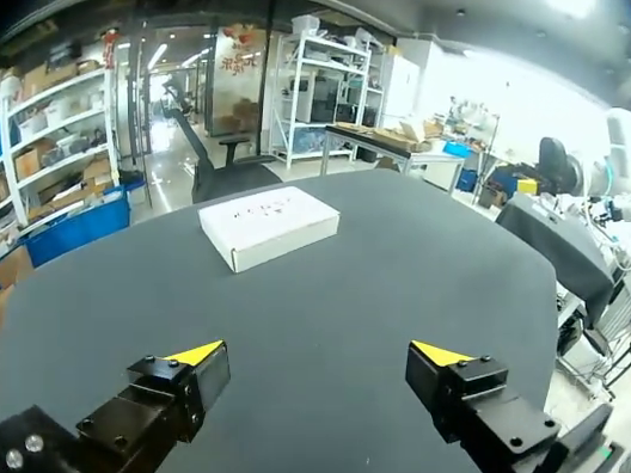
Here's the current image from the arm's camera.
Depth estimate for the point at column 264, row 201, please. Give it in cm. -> 45.7cm or so.
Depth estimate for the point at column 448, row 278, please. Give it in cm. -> 38.2cm or so.
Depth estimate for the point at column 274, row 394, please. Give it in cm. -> 20.3cm or so.
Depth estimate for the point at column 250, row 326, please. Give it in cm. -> 26.9cm or so.
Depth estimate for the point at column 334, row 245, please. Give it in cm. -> 42.5cm or so.
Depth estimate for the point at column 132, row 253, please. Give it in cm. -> 34.7cm or so.
